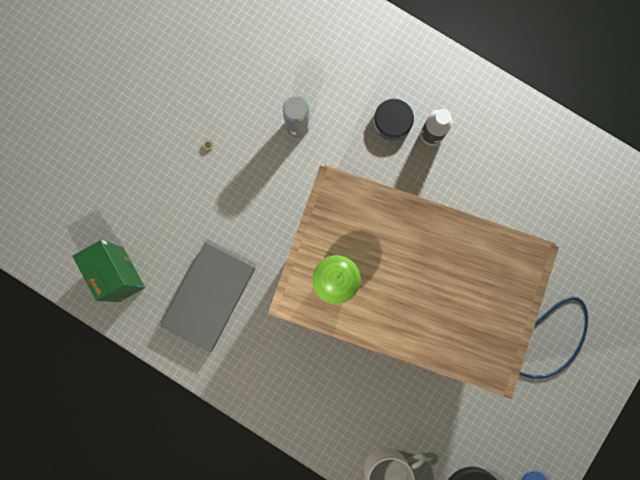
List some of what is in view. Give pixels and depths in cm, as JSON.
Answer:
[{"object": "box", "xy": [108, 272], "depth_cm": 130.9}, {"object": "mug", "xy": [391, 467], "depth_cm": 141.9}]

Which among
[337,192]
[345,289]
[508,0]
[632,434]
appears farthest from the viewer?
[508,0]

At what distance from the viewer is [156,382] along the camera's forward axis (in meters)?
2.336

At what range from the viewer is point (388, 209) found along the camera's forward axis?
1.043 m

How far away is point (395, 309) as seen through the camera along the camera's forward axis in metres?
1.028

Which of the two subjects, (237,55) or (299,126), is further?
(237,55)

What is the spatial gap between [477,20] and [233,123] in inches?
52.75

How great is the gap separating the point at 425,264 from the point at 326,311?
16.4 cm

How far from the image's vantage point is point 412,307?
1.028 m

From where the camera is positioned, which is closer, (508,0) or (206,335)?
(206,335)

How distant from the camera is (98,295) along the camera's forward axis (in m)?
1.304

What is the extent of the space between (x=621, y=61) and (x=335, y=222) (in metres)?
1.863

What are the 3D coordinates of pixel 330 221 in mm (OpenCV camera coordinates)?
(16, -28, 1041)

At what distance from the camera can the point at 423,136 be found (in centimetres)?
147.0

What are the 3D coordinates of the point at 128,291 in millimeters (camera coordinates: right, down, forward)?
(-387, 104, 1394)

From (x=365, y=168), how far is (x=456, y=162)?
19.7 centimetres

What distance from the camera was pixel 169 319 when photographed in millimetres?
1427

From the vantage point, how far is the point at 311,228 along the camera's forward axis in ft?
3.413
